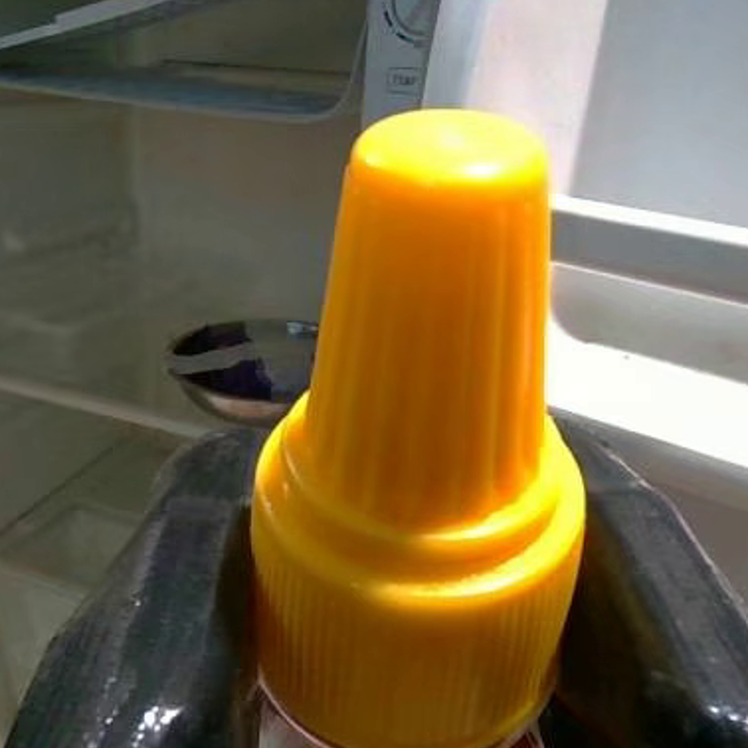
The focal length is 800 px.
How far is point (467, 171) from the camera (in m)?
0.056
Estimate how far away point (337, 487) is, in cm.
6.2
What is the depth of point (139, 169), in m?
0.762
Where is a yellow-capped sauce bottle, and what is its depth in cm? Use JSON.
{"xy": [416, 515], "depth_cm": 6.0}
